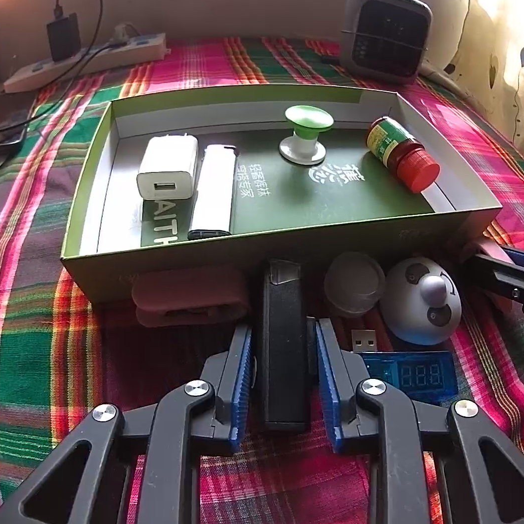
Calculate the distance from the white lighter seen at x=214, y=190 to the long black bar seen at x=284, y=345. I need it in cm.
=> 9.9
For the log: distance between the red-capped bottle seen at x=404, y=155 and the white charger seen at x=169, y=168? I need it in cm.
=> 15.0
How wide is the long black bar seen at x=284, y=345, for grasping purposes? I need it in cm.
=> 1.7
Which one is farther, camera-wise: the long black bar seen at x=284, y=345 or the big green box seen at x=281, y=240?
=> big green box
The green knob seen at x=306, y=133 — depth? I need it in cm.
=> 19.2
